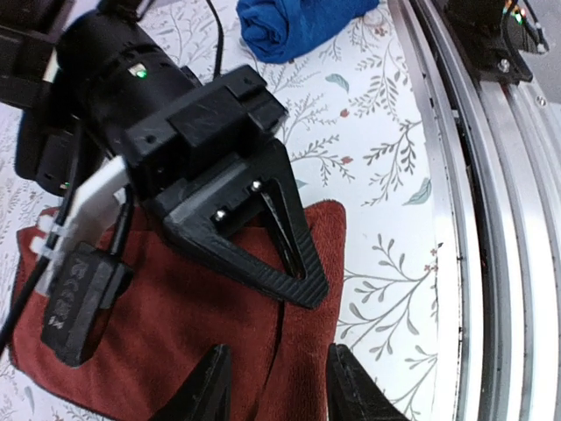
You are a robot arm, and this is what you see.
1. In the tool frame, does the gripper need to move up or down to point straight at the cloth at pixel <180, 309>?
Down.
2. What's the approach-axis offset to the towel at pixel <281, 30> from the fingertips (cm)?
21.0 centimetres.
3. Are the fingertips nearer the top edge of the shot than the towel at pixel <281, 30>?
No.
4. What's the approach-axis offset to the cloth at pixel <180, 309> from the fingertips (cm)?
6.3 centimetres.
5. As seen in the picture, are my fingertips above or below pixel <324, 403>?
Above.
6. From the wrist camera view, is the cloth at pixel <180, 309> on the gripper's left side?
Yes.
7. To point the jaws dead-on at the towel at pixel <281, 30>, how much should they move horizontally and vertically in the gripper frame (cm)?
0.2 centimetres right / 12.7 centimetres up.
